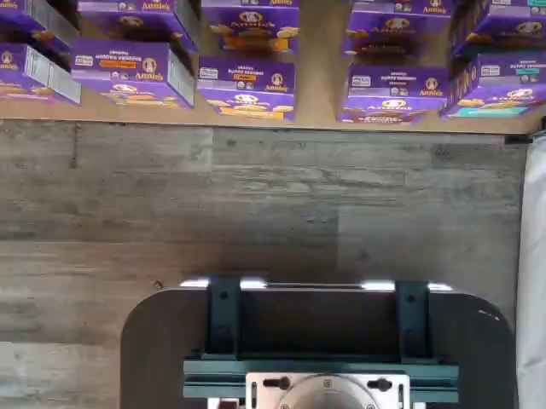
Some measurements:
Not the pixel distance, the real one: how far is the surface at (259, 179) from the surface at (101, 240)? 33.0 centimetres
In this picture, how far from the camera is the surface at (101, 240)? 100.5 centimetres
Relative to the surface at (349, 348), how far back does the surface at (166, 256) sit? 35.0 centimetres
